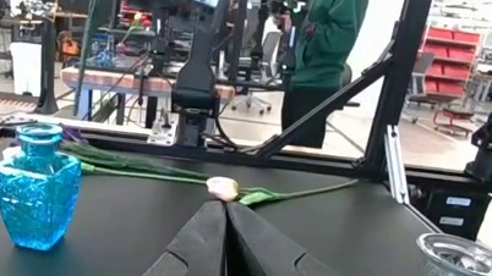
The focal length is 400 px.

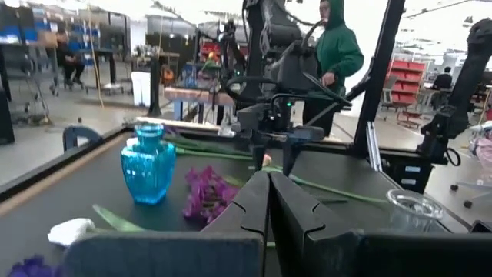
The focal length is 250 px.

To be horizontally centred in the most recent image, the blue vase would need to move right.
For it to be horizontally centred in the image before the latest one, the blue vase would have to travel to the right.
